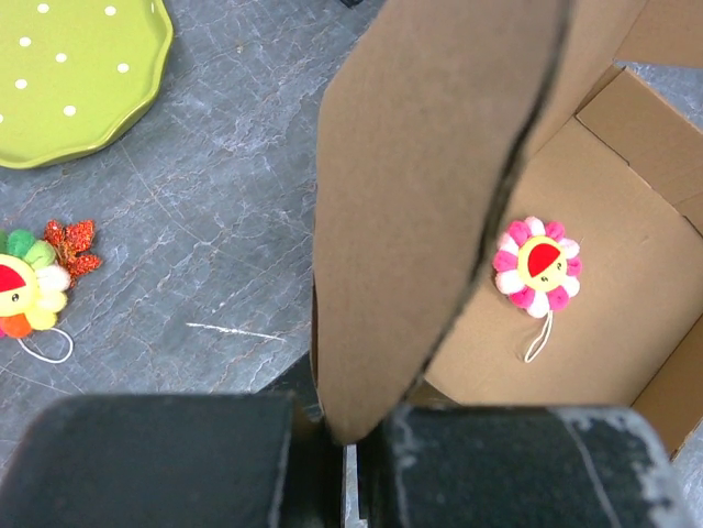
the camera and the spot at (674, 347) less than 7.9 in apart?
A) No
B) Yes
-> A) No
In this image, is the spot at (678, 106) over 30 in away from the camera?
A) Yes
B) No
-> B) No
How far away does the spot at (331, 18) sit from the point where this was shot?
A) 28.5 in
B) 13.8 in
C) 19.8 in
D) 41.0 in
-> B) 13.8 in
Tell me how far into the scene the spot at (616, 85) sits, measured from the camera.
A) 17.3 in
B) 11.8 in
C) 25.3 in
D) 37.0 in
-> B) 11.8 in
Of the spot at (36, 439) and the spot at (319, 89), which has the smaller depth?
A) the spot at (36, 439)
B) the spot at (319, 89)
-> A) the spot at (36, 439)
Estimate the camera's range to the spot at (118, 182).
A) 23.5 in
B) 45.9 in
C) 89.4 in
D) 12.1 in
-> D) 12.1 in
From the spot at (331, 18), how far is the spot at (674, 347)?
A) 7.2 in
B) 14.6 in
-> B) 14.6 in
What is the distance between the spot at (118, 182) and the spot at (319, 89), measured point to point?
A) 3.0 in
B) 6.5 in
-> B) 6.5 in
